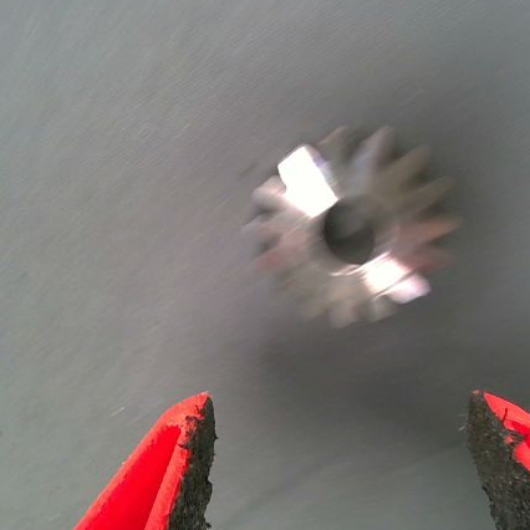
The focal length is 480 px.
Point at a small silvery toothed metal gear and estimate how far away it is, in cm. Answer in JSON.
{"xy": [347, 224], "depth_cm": 11.4}
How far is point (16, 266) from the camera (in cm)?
12.8
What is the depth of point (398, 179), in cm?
11.1
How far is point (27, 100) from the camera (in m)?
0.112
